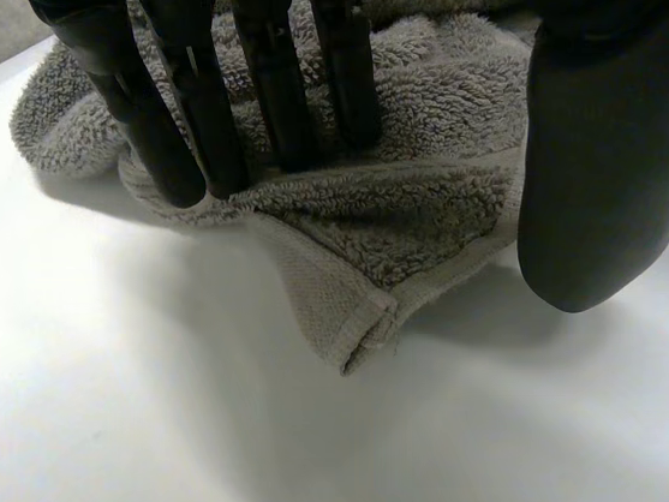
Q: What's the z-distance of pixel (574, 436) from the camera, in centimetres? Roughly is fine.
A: The depth is 20 centimetres.
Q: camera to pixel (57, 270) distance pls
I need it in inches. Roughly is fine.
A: 12 inches, roughly.
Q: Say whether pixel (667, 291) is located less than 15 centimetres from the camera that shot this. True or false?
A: false
